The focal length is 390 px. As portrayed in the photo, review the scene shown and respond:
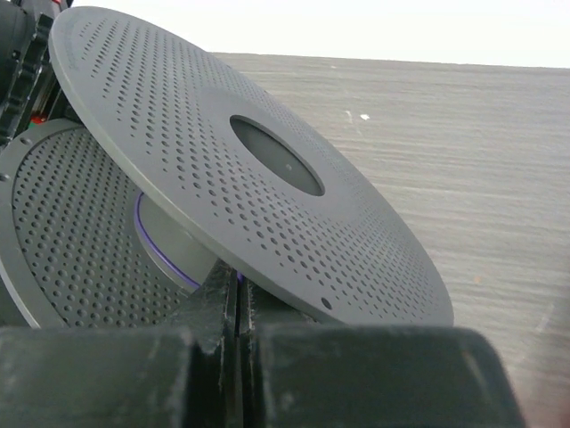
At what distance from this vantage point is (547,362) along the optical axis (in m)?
0.30

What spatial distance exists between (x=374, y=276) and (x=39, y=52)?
18.6 centimetres

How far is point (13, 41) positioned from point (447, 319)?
0.767 ft

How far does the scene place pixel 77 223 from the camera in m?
0.14

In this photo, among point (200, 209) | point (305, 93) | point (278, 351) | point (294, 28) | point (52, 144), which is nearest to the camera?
point (278, 351)

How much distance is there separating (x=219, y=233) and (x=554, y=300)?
342 millimetres

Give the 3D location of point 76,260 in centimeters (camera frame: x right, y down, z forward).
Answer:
(-7.7, 1.7, 13.4)

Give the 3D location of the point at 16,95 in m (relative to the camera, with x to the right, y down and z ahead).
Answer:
(-0.136, -0.060, 0.182)

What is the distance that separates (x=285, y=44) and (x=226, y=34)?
86mm

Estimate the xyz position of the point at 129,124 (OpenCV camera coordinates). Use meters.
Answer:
(-0.042, -0.024, 0.100)

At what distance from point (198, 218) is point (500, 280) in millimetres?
328

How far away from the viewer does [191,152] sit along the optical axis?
0.359 ft

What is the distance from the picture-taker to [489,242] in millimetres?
361

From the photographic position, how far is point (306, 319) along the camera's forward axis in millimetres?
93

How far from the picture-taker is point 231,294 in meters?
0.10

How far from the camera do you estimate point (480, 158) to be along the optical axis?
1.358ft

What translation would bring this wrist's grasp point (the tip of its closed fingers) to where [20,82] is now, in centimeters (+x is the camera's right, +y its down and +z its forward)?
(-11.4, -8.5, 3.1)

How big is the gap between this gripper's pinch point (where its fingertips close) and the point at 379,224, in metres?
0.07

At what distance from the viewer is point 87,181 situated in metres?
0.16

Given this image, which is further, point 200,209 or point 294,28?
point 294,28

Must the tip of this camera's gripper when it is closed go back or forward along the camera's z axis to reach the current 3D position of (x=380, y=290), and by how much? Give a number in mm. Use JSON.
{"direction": "back", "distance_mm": 19}

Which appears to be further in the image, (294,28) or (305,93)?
(294,28)

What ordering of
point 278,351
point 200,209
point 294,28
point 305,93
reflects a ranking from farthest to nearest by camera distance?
point 294,28 → point 305,93 → point 200,209 → point 278,351

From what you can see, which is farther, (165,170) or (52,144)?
(52,144)

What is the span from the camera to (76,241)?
139mm

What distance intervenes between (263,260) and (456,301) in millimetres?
285

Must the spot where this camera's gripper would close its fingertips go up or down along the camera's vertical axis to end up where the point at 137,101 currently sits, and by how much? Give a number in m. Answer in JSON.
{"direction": "up", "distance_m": 0.054}
